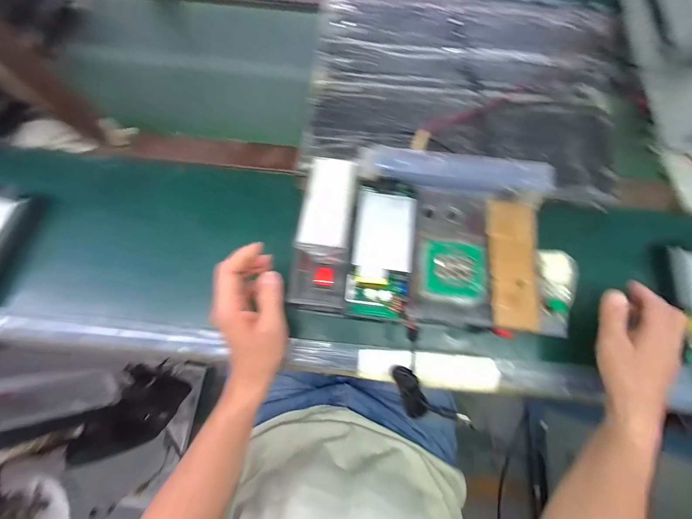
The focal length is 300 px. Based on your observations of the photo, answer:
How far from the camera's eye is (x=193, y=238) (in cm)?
63.1

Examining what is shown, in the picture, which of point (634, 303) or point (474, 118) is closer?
point (634, 303)

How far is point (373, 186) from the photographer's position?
1.219 feet

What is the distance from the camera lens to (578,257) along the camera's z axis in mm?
495

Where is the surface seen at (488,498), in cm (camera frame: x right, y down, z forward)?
(52.6, 88.4, 110.0)

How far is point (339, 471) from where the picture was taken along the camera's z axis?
41.8 centimetres

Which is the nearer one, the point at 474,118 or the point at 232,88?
the point at 474,118

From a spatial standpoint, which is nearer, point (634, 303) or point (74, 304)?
point (634, 303)

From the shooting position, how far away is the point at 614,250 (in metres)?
0.462

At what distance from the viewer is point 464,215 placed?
0.387 meters

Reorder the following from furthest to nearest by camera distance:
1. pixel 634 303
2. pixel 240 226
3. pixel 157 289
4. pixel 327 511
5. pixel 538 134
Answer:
pixel 240 226, pixel 157 289, pixel 538 134, pixel 634 303, pixel 327 511

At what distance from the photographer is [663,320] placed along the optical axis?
1.132ft

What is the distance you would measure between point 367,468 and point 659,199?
600 millimetres

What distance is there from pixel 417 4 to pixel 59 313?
2.672ft

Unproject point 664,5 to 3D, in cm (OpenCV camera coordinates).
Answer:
(51.2, -40.9, 47.9)

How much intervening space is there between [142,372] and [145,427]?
5.93 inches

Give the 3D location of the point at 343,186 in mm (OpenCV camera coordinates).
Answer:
(-3, -96, 393)

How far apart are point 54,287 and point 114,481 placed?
564 mm

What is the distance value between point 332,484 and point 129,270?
504 millimetres

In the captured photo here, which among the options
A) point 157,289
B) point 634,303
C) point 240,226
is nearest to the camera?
point 634,303

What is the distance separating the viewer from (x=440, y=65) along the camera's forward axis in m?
0.511

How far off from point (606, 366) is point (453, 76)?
1.578 feet

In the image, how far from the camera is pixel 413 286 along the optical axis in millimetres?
358
